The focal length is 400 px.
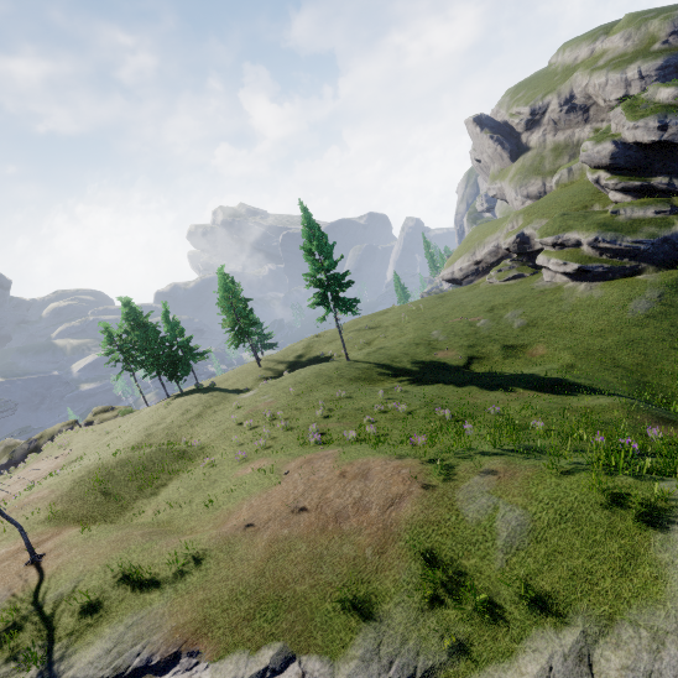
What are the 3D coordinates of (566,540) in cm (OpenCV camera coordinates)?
(553, 488, 978)

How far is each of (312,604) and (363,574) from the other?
155 cm

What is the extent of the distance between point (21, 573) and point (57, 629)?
15.5 ft

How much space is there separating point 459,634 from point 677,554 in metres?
4.95

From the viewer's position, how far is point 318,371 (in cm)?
3612

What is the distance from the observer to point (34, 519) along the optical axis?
19989 millimetres

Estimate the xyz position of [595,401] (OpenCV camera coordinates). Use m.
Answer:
(14.25, 3.44, 21.86)

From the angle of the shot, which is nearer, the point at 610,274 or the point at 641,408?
the point at 641,408

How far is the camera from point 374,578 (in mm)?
11295

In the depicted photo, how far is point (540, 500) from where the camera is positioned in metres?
10.9

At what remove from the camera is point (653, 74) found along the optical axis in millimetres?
47995

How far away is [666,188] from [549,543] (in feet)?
134

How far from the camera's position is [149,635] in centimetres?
1127

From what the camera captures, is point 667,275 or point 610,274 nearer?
point 667,275

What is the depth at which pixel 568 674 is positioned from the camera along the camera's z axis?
7890 mm

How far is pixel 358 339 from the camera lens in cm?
4881

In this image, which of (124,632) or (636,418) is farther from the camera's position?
(636,418)

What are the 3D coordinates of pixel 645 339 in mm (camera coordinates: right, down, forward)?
(22685, 23, 28873)

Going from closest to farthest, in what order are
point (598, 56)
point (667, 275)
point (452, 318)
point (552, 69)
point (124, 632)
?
point (124, 632), point (667, 275), point (452, 318), point (598, 56), point (552, 69)

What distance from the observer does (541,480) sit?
38.0 feet

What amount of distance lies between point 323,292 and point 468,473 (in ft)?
82.7

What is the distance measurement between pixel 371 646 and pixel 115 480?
18.7 metres

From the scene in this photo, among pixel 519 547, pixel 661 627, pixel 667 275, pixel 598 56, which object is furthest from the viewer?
pixel 598 56
